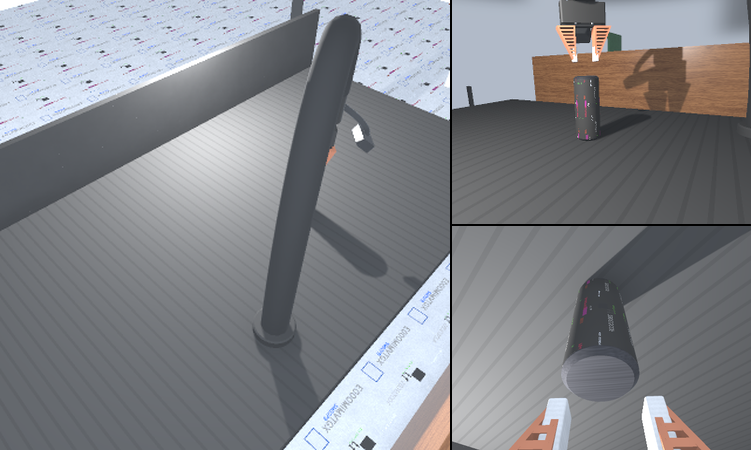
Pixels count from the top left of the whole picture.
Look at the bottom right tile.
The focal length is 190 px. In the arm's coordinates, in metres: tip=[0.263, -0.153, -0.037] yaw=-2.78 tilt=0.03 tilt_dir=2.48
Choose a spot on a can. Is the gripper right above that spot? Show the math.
Can: pixel (599, 345)
Spot straight below the gripper: (604, 365)
Error right in the image ≈ -0.002 m
Error up in the image ≈ 0.012 m
Image right, in the arm's axes = (cos(yaw), sin(yaw)) = (cos(-2.78), sin(-2.78)) = (-0.935, -0.354)
Image up, in the arm's axes = (-sin(yaw), cos(yaw)) = (0.354, -0.935)
Move = error right × image right + error up × image up = -0.002 × (-0.935, -0.354) + 0.012 × (0.354, -0.935) = (0.006, -0.011) m
New position = tip + move = (0.263, -0.153) + (0.006, -0.011) = (0.269, -0.164) m
Distance to move = √(0.006² + (-0.011)²) = 0.013 m
Lined up (within 0.02 m)? 0.013 < 0.02, so yes
